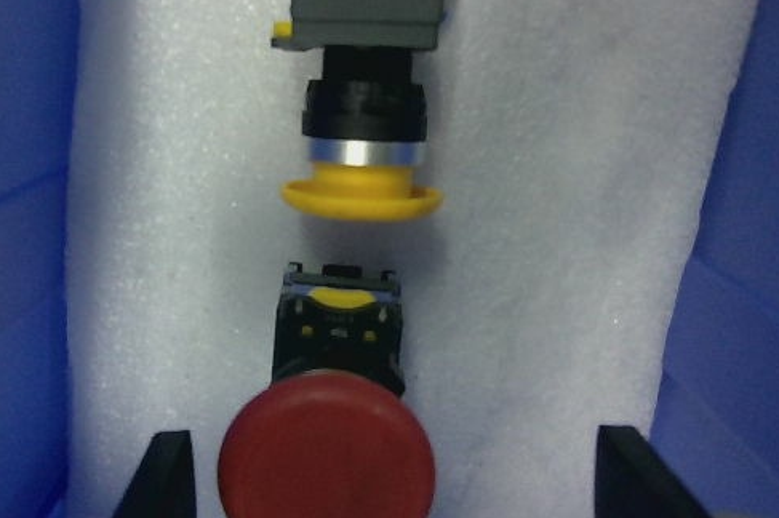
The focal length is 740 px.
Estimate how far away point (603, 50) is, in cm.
18.8
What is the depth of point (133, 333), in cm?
20.4
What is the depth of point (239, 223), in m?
0.198
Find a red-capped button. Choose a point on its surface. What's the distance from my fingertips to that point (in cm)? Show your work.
Where the fingertips would meet: at (389, 455), depth ≈ 16.0 cm
Red-capped button: at (325, 467), depth ≈ 12.6 cm
Forward = object depth - fingertip depth = 12.6 - 16.0 = -3.4 cm
Right of the fingertips ≈ -1.4 cm
Down from the fingertips ≈ -1.0 cm
Distance = √(forward² + right² + down²) = √((-3.4)² + (-1.4)² + (-1.0)²) = 3.8 cm
